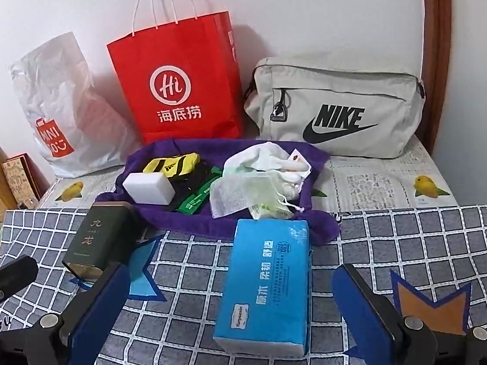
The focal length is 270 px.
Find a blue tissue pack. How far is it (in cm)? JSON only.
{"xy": [263, 315], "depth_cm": 23.8}
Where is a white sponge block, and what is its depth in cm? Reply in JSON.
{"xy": [144, 187], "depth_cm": 43.4}
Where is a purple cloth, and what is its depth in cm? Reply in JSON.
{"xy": [215, 151], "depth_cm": 53.7}
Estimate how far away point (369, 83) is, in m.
0.425
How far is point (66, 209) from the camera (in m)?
0.471
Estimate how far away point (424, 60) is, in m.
0.486
